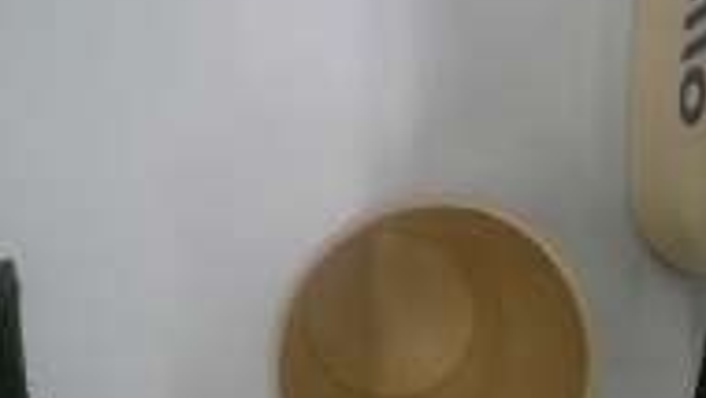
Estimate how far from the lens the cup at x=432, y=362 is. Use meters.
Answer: 0.26 meters
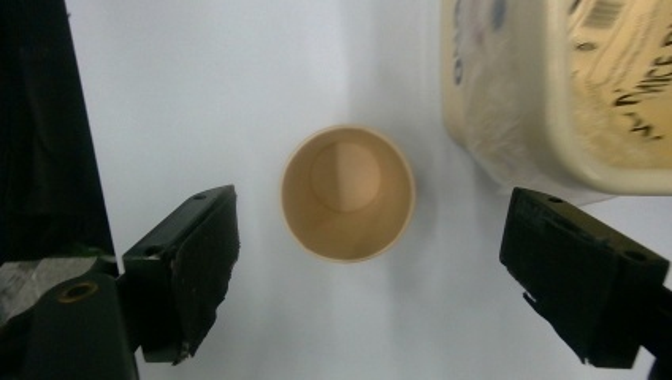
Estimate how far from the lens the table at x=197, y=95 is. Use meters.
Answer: 0.26 meters
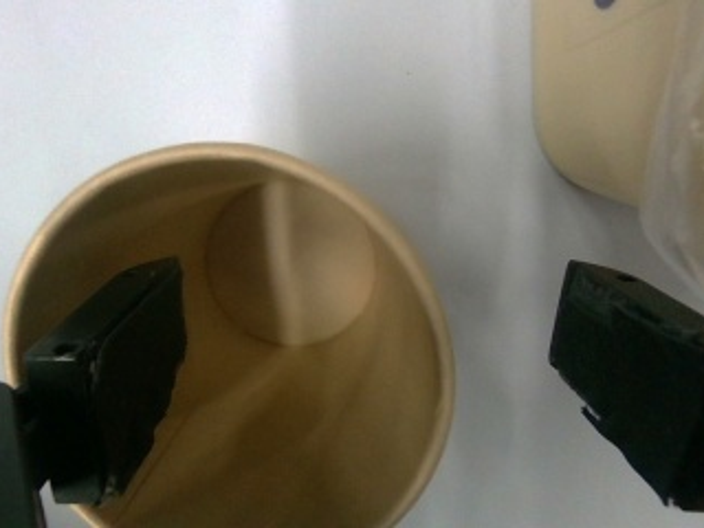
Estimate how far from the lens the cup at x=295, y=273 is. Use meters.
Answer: 0.15 meters
